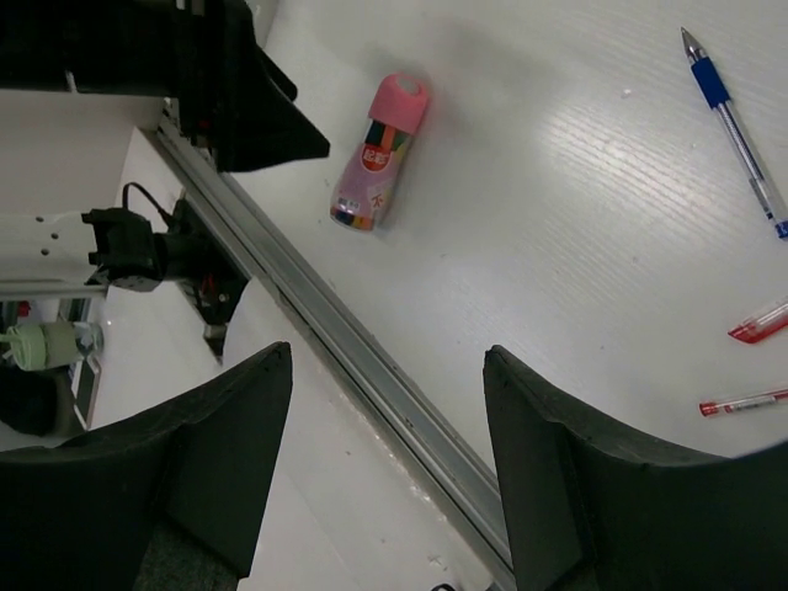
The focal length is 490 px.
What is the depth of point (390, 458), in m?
0.44
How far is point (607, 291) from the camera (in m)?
0.32
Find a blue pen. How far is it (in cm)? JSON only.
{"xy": [733, 122], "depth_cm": 27.1}
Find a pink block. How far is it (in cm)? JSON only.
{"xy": [379, 150], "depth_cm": 40.0}
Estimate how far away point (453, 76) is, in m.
0.39
